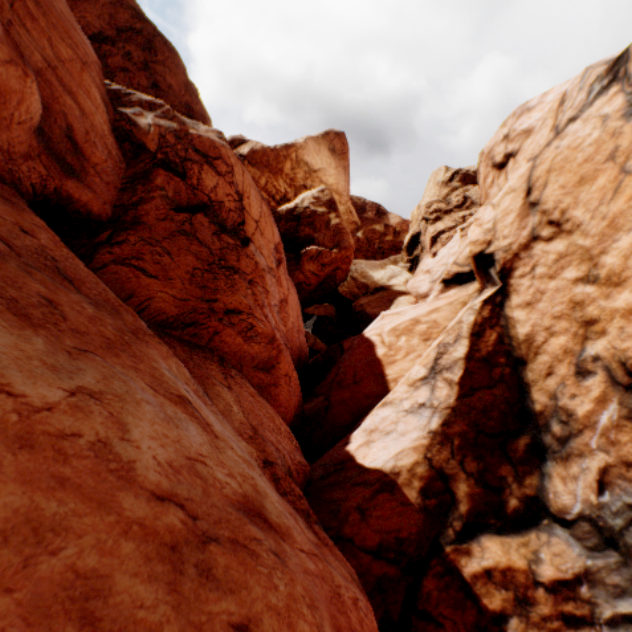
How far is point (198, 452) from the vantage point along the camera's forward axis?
21.5 ft

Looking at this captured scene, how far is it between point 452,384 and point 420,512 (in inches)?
156

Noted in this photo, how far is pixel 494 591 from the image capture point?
1070cm

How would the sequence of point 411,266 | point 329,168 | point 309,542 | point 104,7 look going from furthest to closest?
point 329,168 > point 411,266 > point 104,7 > point 309,542

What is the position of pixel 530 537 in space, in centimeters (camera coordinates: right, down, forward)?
(562, 584, 1154)

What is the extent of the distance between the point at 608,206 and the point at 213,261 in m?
13.1

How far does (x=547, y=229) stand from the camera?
530 inches

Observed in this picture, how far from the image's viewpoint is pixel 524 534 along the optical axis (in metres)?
11.6

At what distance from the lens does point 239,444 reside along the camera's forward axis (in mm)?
8704

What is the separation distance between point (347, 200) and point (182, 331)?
50.1m

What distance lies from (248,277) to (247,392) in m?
6.96

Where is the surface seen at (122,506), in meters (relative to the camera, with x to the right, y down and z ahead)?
(-2.20, 2.16, 4.62)

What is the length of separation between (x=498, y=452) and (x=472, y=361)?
111 inches

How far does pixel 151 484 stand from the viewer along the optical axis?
5161 millimetres

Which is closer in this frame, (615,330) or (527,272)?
(615,330)

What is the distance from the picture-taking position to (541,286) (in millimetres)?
13297

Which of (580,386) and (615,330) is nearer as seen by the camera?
(615,330)

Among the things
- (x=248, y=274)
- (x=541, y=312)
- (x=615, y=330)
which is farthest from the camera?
(x=248, y=274)

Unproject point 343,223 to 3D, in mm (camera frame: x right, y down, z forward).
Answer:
(2619, -9151, 42313)

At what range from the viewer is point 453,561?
1113cm

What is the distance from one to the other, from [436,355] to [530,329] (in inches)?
113

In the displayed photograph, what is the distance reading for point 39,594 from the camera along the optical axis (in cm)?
358

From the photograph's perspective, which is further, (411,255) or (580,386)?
(411,255)
